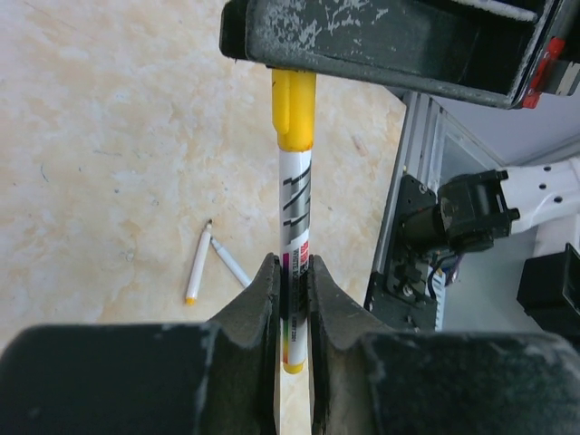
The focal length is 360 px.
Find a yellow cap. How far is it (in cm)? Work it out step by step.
Position in the image: (293, 86)
Endpoints: (272, 110), (314, 110)
Size in the image = 314 - 272 = 42 px
Actual size ~ 1.2 cm
Depth = focal length * actual size / size in the image = 360 * 1.2 / 42 = 10.3 cm
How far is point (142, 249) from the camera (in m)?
0.33
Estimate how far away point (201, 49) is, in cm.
43.1
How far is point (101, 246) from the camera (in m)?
0.31
